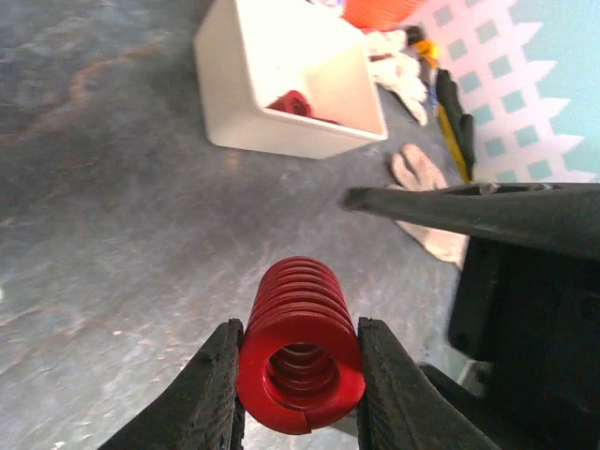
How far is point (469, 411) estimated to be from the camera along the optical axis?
0.137 meters

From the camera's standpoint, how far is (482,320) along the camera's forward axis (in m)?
0.147

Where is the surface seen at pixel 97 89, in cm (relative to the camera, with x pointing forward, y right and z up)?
(23.1, -14.5, 9.5)

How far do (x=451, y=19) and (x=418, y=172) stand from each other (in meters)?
0.323

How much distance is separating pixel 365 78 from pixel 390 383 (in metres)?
0.326

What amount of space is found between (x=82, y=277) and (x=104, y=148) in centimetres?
8.2

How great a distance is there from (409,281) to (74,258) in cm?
34.4

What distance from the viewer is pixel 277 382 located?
94mm

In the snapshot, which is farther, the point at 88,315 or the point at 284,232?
the point at 284,232

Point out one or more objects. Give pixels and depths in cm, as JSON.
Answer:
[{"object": "large spring", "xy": [298, 291], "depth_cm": 10.1}, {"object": "white tray", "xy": [248, 112], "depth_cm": 23.6}]

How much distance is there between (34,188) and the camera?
0.195 meters

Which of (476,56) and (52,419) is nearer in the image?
(52,419)

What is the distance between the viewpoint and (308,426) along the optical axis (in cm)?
9.1

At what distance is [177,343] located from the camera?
0.233 m

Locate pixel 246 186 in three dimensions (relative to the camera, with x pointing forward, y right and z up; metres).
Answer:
(0.301, -0.061, 0.041)

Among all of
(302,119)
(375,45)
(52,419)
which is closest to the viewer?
(52,419)

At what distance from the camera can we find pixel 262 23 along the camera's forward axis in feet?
0.965

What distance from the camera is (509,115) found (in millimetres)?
615
